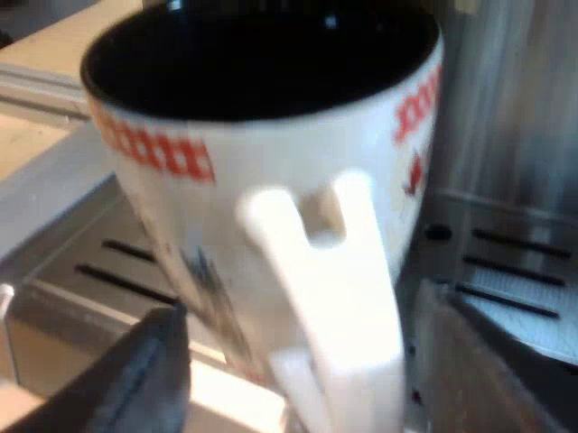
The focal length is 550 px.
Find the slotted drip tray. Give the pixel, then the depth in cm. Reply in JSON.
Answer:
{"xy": [515, 298], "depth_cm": 20.7}

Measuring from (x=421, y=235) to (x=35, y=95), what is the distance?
1.171 ft

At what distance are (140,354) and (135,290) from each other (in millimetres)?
122

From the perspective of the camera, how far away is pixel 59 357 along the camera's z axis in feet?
0.657

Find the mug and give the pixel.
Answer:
(271, 180)

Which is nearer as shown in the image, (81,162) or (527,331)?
(527,331)

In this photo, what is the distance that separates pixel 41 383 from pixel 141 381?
12.7 cm

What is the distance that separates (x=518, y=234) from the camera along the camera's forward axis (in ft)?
0.765

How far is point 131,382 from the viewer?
9.6 cm

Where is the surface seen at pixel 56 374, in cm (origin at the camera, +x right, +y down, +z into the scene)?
(-8.7, 5.4, 20.1)

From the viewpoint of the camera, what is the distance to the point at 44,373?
0.203 metres

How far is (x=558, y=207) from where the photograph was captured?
24.1 centimetres

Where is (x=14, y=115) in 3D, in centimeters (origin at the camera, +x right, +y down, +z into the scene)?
(-23.6, -9.2, 46.6)

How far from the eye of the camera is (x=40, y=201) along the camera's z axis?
0.914ft

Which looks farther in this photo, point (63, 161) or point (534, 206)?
point (63, 161)

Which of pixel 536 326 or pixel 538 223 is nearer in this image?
pixel 536 326

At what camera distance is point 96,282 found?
223mm

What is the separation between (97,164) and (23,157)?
5.85 inches

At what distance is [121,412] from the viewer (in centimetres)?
9.0
